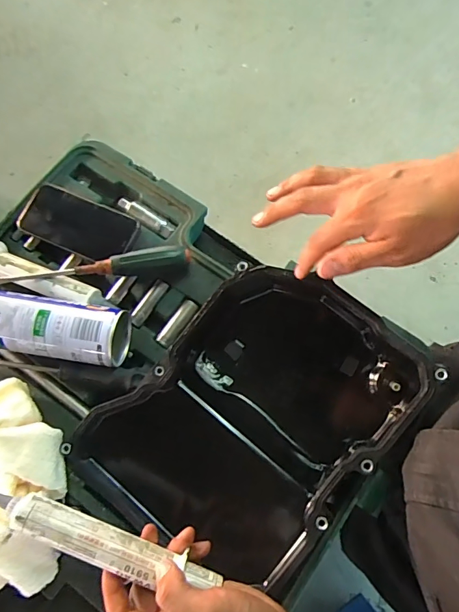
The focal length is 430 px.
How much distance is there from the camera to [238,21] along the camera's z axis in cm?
193.9

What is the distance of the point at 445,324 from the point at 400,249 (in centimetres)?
139.2

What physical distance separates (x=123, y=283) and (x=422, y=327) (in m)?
1.343

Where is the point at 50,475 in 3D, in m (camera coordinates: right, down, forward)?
(-0.179, 0.170, 0.426)

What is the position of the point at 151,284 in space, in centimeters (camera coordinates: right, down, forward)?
(-9.7, -2.6, 54.2)

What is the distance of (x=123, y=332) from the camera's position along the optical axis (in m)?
0.485

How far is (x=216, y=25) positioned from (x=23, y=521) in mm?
2100

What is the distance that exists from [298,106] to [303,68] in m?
0.193

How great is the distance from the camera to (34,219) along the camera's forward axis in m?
0.559

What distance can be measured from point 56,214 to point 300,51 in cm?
172.6

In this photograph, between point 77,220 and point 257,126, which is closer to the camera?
point 77,220

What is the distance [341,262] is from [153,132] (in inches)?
61.70

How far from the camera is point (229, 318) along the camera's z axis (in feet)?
1.651

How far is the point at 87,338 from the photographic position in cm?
46.1

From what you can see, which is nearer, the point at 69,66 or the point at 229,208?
the point at 229,208

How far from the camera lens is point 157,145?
171.9 centimetres

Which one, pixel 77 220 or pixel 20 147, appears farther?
pixel 20 147

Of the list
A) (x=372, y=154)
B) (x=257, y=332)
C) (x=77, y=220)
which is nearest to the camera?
(x=257, y=332)

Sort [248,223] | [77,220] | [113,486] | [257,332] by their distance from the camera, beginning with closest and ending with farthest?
[113,486], [257,332], [77,220], [248,223]

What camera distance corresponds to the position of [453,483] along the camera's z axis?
1.041 ft

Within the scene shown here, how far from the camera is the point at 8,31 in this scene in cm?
192.0

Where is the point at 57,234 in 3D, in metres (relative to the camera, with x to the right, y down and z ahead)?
(-0.217, -0.090, 0.549)

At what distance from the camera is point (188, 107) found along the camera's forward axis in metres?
1.792
